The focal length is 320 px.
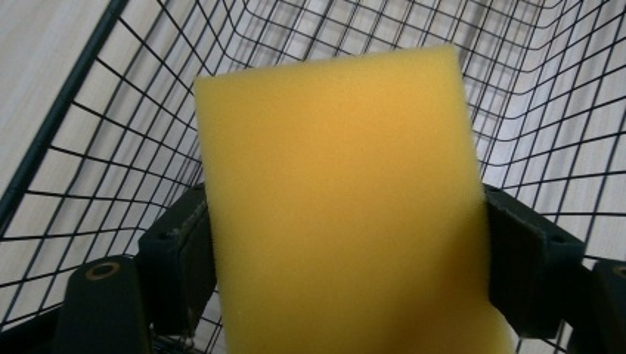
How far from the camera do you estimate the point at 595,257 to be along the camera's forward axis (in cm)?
14.2

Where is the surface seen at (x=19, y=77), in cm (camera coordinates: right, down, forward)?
(-14.5, -4.9, 15.7)

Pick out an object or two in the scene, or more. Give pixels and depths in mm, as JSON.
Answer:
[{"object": "basket", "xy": [554, 111], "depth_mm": 165}, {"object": "sponge", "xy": [340, 214], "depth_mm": 75}]

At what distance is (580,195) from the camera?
0.160m

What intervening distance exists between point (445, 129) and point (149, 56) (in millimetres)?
149

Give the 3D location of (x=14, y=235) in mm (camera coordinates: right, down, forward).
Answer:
(-140, 27, 149)

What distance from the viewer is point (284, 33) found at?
16.4 centimetres

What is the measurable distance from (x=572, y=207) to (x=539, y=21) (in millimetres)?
100

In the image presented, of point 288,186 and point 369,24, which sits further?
point 369,24

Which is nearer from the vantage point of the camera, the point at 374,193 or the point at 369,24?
the point at 374,193

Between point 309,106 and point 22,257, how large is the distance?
0.531ft

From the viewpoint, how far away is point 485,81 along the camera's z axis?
163mm

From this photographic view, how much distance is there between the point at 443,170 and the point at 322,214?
31 mm

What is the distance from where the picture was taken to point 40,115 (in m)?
0.156

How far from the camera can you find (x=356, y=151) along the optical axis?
7.6 cm

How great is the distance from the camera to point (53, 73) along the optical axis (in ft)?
0.520

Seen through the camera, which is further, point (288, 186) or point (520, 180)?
point (520, 180)

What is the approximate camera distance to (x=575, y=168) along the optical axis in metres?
0.162
